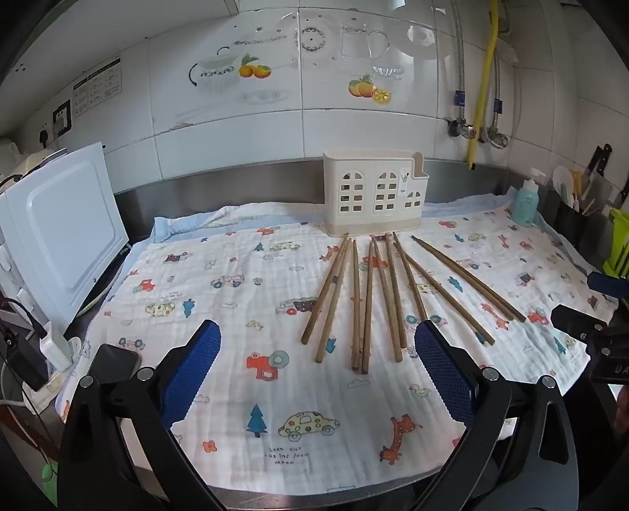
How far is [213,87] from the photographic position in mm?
370

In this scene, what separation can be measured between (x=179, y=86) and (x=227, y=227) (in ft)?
1.08

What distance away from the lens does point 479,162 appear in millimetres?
549

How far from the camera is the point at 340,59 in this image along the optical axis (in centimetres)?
37.9

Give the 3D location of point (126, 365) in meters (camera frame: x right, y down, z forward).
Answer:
(-0.216, 0.126, 0.189)

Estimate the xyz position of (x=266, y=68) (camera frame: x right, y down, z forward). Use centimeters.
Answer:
(-10.1, -36.9, 36.9)

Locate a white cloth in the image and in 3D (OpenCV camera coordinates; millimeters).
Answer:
(235, 393), at (-76, 131, 191)

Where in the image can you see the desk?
(288,503)

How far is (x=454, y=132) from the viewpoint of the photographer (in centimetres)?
48.6

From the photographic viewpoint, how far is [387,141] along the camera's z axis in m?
0.50

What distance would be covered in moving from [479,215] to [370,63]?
0.44m

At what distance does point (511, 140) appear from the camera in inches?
20.31

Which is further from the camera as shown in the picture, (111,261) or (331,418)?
(111,261)

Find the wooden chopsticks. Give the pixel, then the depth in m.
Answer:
(369, 298), 0.293 m

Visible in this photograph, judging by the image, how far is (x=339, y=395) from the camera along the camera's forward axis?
0.631 feet

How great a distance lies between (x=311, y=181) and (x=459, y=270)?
0.34m

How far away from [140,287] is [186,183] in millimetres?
246

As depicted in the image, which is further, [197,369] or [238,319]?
[238,319]

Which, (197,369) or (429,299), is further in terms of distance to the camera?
(429,299)

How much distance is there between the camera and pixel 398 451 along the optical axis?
14.0cm
